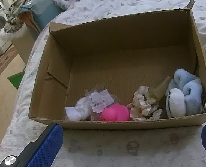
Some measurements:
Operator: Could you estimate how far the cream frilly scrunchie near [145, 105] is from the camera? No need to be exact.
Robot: 0.26 metres
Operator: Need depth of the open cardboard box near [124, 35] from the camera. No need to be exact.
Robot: 0.32 metres
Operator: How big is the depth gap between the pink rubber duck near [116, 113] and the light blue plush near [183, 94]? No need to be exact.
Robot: 0.06 metres
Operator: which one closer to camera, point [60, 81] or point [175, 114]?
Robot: point [175, 114]
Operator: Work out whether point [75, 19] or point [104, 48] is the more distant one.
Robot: point [75, 19]
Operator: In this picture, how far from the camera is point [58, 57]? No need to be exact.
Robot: 0.36 metres
